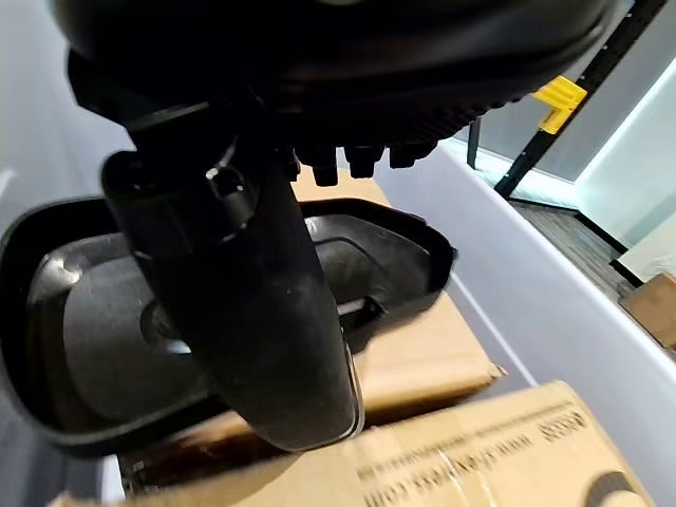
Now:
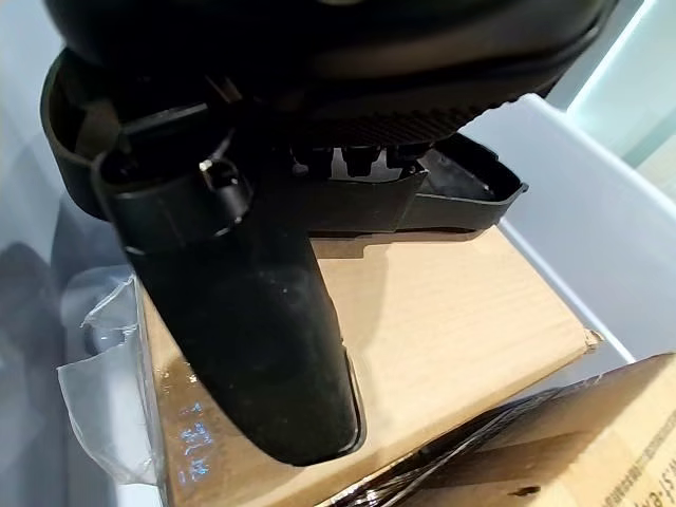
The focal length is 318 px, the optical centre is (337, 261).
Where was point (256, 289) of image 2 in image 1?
on the gripper
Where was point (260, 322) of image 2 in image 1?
on the gripper
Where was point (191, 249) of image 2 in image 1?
on the gripper
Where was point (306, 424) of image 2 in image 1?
on the gripper
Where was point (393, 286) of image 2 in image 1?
hidden
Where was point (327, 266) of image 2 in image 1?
hidden
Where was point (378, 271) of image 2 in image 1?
hidden
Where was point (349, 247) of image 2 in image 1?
hidden
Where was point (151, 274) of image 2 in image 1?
on the gripper
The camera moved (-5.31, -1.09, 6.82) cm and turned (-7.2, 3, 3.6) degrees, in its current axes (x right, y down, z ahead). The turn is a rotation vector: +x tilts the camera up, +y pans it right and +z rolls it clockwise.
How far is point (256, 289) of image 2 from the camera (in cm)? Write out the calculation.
Match in image 1: it moves with the camera, so can't triangulate
Depth ≈ 5.9 cm
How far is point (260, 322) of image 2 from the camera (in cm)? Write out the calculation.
Match in image 1: it moves with the camera, so can't triangulate
Depth ≈ 6.2 cm
